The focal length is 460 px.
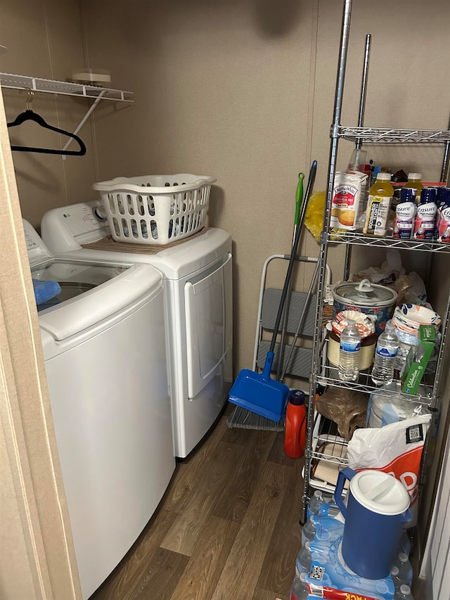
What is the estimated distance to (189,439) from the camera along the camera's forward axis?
77.4 inches

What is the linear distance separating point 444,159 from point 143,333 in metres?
1.36

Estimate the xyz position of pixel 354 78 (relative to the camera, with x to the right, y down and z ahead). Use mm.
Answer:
(544, -934, 1923)

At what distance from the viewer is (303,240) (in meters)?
2.20

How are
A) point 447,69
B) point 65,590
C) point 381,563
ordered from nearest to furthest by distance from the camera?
point 65,590, point 381,563, point 447,69

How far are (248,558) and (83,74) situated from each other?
2.04 meters

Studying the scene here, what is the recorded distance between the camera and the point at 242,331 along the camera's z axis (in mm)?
2479

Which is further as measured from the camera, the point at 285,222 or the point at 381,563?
the point at 285,222

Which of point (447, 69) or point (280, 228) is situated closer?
point (447, 69)

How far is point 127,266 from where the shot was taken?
163cm

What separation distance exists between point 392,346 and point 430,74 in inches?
44.8

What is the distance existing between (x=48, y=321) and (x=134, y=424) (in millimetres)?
495

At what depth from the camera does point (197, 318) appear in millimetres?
1844

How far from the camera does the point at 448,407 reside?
1.36 m

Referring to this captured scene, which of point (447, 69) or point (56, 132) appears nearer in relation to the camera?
point (447, 69)

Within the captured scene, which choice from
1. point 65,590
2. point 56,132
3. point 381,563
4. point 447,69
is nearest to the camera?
point 65,590

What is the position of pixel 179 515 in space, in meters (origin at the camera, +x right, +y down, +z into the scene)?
(-0.18, 0.83, 1.77)

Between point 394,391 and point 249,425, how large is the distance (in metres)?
0.97

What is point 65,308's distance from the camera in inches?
48.9

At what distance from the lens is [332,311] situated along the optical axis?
1693 mm

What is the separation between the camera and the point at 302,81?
2.01 m

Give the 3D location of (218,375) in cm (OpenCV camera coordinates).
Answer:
(-3, 36, 219)

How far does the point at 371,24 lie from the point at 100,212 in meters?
1.37
